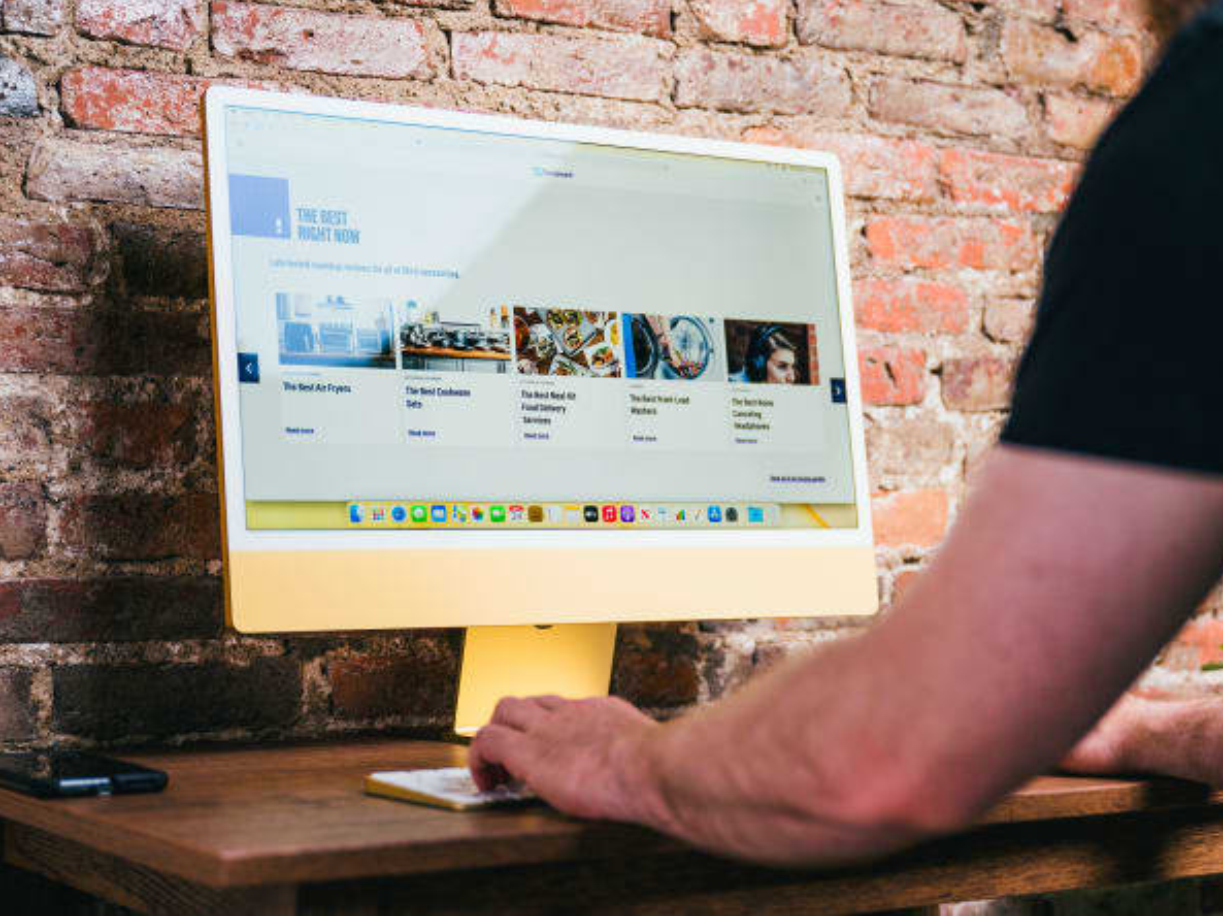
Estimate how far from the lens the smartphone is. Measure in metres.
approx. 1.44 m
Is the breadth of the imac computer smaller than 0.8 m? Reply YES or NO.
YES
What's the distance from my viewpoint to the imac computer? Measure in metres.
approx. 1.73 m
